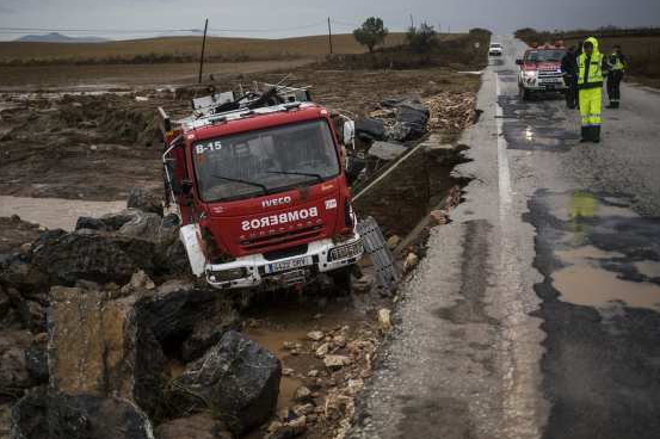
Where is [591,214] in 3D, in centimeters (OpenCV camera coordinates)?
(305, -6, 726)

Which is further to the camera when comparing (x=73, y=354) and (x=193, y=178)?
(x=193, y=178)

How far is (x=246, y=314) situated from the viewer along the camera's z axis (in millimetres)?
8167

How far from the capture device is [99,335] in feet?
16.0

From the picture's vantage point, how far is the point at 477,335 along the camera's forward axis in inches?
178

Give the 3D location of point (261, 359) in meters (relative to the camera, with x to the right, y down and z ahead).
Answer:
(-0.58, 1.19, 5.24)

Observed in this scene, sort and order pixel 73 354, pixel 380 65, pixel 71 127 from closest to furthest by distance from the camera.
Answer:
pixel 73 354 < pixel 71 127 < pixel 380 65

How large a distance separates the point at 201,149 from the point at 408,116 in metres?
11.4

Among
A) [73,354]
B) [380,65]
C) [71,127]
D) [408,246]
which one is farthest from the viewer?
[380,65]

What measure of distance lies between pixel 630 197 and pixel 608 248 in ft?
7.03

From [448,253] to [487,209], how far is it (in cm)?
166

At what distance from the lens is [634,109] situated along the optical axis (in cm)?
1644

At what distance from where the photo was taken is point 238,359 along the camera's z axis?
17.2 ft

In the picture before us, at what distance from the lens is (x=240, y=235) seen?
7.46 m

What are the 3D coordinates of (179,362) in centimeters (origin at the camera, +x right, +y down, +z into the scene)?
(-168, 159, 687)

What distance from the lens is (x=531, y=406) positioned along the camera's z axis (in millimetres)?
3630

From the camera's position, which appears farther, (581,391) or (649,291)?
(649,291)

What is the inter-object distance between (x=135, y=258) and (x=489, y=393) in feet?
21.4

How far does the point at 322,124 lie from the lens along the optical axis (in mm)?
7947

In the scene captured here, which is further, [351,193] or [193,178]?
[351,193]

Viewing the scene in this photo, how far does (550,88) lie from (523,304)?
1643 cm

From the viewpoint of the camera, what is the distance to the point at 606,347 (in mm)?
4237

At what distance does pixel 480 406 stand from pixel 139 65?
229 ft
